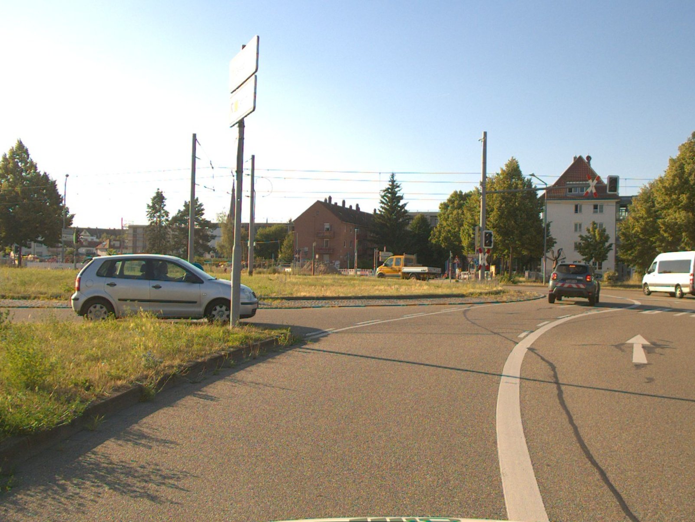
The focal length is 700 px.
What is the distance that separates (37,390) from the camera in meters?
6.26

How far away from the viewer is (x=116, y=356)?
8.18 meters

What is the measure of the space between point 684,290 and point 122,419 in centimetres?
3972

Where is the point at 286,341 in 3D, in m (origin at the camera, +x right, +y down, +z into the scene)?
(-1.02, 1.28, 11.84)

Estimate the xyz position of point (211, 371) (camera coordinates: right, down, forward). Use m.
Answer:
(-1.74, 1.35, 9.08)

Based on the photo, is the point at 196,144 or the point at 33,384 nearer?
the point at 33,384

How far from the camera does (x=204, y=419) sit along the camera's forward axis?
21.0 feet

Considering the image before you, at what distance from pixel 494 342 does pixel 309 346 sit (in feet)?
13.2

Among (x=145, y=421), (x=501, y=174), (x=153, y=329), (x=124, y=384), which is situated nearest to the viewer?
(x=145, y=421)

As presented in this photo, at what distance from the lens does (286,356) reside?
35.5ft

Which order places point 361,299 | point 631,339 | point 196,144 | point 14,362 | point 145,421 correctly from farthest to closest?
point 196,144
point 361,299
point 631,339
point 14,362
point 145,421

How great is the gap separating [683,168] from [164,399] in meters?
57.1

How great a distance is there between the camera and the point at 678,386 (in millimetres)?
9425

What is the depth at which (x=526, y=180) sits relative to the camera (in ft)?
233

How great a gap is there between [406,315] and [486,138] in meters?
23.9

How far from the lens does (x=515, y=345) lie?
1349 cm

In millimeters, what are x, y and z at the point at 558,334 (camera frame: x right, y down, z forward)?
(4742, 1575, 15658)

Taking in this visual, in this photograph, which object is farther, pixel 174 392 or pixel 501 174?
pixel 501 174

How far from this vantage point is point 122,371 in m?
7.43

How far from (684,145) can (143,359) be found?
5687cm

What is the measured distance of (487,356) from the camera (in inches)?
463

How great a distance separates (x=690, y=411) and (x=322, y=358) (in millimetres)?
5141

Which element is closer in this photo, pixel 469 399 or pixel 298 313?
pixel 469 399
